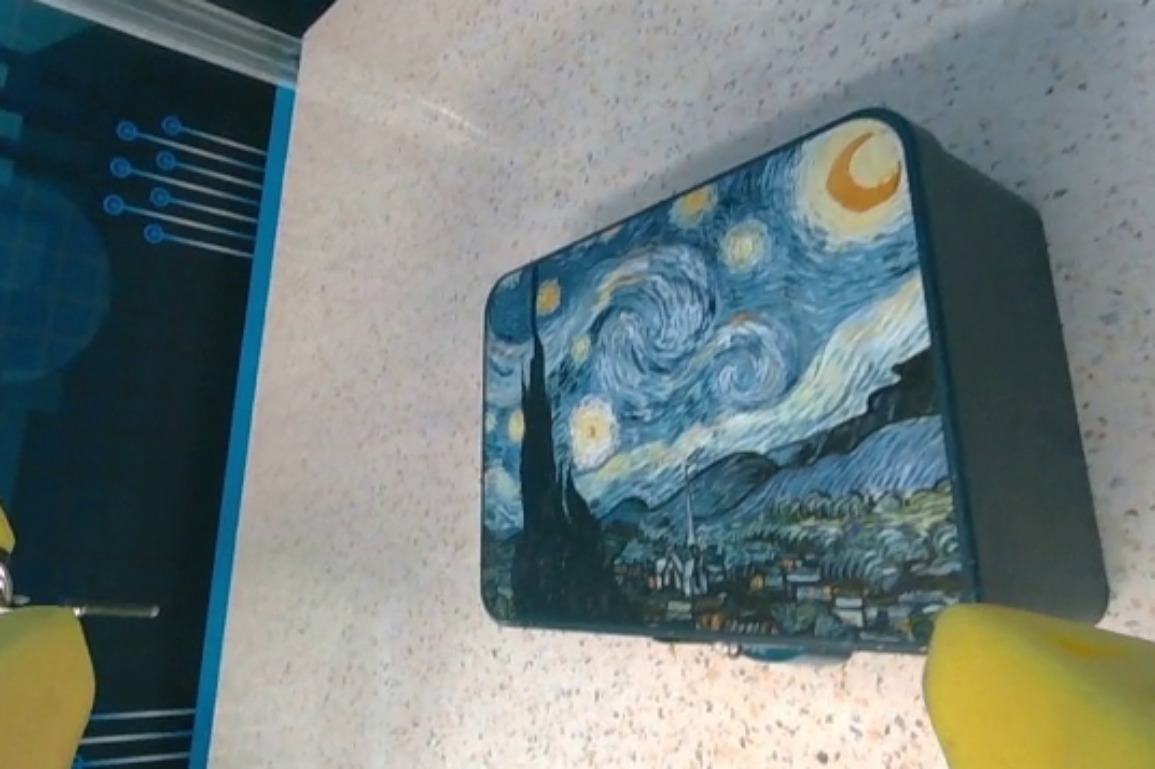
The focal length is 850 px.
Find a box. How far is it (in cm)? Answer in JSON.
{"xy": [783, 423], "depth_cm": 21.2}
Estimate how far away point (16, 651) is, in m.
0.08
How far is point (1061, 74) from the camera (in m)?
0.24
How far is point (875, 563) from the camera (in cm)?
18.6
